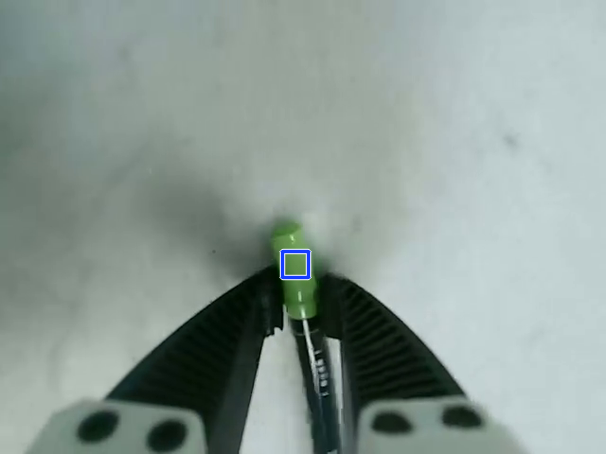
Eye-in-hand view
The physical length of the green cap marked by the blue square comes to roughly three centimetres.
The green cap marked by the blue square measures one centimetre across.
